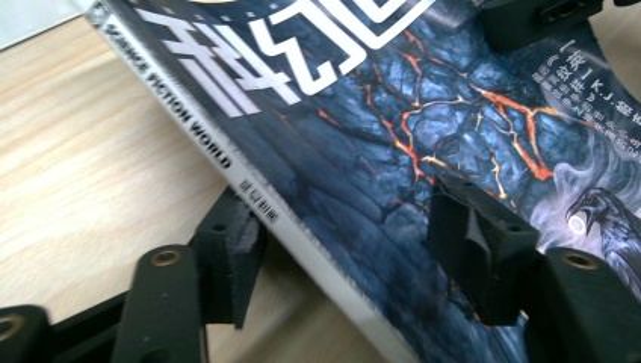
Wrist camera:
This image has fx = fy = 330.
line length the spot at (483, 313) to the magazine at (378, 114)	7.9 cm.
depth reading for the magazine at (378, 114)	12.7 cm.
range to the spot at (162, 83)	8.7 cm.
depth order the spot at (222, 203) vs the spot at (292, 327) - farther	The spot at (292, 327).
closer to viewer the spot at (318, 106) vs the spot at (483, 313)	The spot at (483, 313).
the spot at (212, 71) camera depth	10.3 cm.
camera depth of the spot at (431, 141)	12.7 cm.
